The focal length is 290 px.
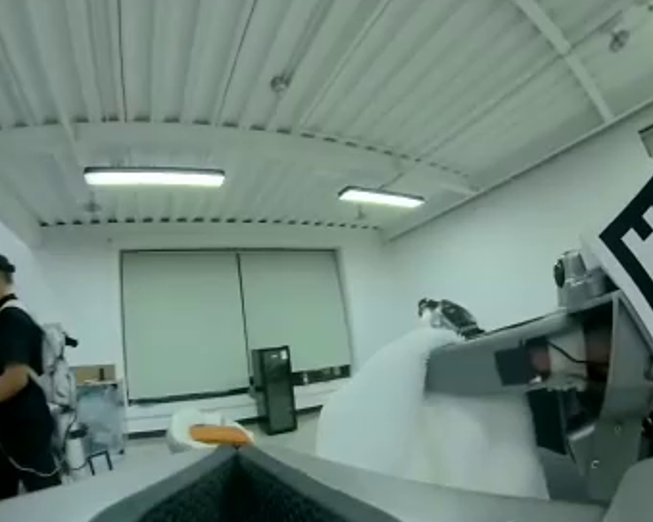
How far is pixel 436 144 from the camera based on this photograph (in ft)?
10.626

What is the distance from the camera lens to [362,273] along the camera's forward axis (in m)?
5.263

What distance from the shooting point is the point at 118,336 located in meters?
2.984

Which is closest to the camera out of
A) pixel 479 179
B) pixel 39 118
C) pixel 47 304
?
pixel 39 118

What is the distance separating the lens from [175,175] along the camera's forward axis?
2.202 meters

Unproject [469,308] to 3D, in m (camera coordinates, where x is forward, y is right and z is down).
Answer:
(4.281, 2.109, 0.630)

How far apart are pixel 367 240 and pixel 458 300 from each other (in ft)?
6.203

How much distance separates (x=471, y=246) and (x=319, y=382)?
3.056 metres

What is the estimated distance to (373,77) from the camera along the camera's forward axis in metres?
2.171

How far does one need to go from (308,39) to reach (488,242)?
348.6 centimetres

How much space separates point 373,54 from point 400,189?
7.732 ft

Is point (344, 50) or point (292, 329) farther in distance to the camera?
point (292, 329)

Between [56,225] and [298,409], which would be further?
[298,409]

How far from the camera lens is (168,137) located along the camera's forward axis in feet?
6.696

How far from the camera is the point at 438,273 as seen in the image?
4.772 metres

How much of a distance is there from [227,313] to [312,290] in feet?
4.885

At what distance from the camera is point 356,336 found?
190.83 inches

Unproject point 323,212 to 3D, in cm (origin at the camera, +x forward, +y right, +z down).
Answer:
(453.0, -3.3, -74.4)

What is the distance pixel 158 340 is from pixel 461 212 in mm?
4757

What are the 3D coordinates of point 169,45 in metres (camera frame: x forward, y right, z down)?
(1.439, -0.845, -1.387)

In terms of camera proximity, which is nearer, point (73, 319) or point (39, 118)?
point (39, 118)

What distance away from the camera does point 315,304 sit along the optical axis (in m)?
4.826

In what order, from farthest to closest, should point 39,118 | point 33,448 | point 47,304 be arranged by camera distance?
point 47,304, point 39,118, point 33,448
